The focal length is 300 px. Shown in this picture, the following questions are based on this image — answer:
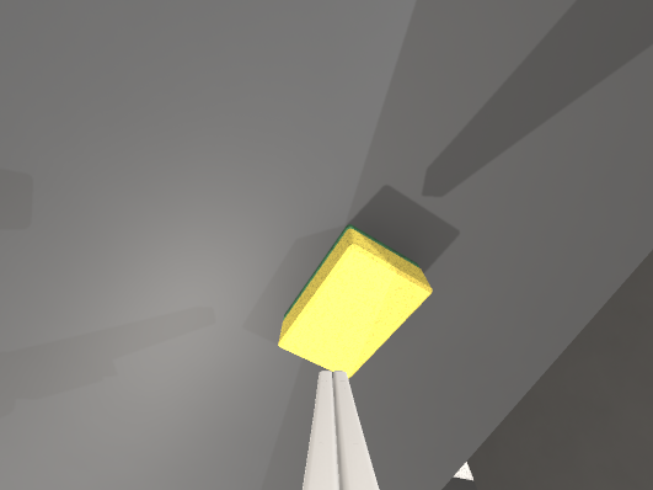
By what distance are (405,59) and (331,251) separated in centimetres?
10.6

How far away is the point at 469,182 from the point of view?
173 millimetres

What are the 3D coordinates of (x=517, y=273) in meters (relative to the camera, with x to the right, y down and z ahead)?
(0.123, 0.019, 0.198)

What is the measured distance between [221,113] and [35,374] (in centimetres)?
28.1

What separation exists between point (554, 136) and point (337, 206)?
0.118 metres

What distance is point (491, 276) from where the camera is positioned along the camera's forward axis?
19.8 cm

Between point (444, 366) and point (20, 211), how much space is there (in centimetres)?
31.2

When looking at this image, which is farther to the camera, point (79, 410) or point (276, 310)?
point (79, 410)

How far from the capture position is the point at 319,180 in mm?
171

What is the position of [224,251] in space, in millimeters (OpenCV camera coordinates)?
(-67, 5, 191)

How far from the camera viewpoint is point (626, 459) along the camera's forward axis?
44.8 centimetres

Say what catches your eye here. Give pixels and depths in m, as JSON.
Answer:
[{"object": "sponge", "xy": [353, 303], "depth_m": 0.169}]

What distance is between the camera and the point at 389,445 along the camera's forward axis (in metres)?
0.278

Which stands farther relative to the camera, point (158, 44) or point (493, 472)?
point (493, 472)

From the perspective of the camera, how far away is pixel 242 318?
0.214 metres

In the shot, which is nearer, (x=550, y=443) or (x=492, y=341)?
(x=492, y=341)

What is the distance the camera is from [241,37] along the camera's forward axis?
0.469ft

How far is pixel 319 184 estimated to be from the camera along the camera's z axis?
172 mm
